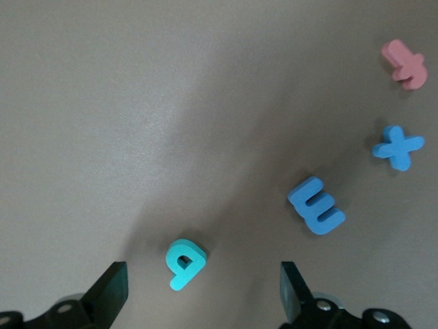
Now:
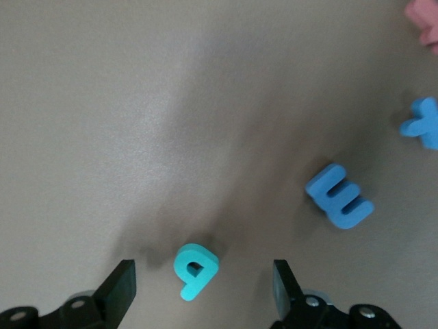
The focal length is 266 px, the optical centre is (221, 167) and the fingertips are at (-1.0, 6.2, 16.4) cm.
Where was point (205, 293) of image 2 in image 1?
[193, 284]
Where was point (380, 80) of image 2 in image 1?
[358, 107]
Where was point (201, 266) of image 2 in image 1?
[190, 259]
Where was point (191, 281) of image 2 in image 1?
[180, 273]
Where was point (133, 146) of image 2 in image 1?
[137, 148]
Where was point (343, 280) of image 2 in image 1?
[316, 281]
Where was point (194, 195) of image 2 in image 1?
[188, 195]
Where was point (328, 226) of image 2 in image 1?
[305, 231]
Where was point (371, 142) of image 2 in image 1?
[347, 160]
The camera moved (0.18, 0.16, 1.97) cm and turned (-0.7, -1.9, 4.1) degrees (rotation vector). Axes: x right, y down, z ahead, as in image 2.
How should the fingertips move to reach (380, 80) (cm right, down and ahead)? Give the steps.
In image 1: (358, 107)
Lens distortion: small
Without the rotation = (358, 107) rotated by (0.7, 1.9, -4.1) degrees = (365, 92)
Disparity in x = 365 − 380 = -15 px
Pixels from centre = 365 − 221 = 144 px
Depth = (focal length × move right − pixels from centre × move ahead) ÷ disparity = (266 × 0.18 − 144 × 1.97) ÷ (-15) = (47.88 − 283.68) ÷ (-15) = -235.8 ÷ (-15) = 15.7 cm
Right of the camera = (x − centre x) × depth ÷ focal length = (380 − 221) × 15.7 ÷ 266 = 9.4 cm
Down from the camera = (y − centre y) × depth ÷ focal length = (80 − 167) × 15.7 ÷ 266 = -5.1 cm
Offset = (right, down, depth) − fingertips = (9.4, -5.1, 15.7) − (-1.0, 6.2, 16.4) = (10.4, -11.3, -0.7) cm
If I closed now, would that point be between the fingertips? no
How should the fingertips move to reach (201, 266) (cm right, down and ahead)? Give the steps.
In image 1: (190, 259)
Lens distortion: small
Without the rotation = (190, 259) rotated by (0.7, 1.9, -4.1) degrees = (205, 257)
Disparity in y = 257 − 266 = -9 px, too small to triangulate
Depth by eye ≈ 16.5 cm
Right of the camera = (x − centre x) × depth ÷ focal length = (201 − 221) × 16.5 ÷ 266 = -1.2 cm
Down from the camera = (y − centre y) × depth ÷ focal length = (266 − 167) × 16.5 ÷ 266 = 6.1 cm
Offset = (right, down, depth) − fingertips = (-1.2, 6.1, 16.5) − (-1.0, 6.2, 16.4) = (-0.2, -0.1, 0.1) cm
If I closed now, would that point be between the fingertips? yes
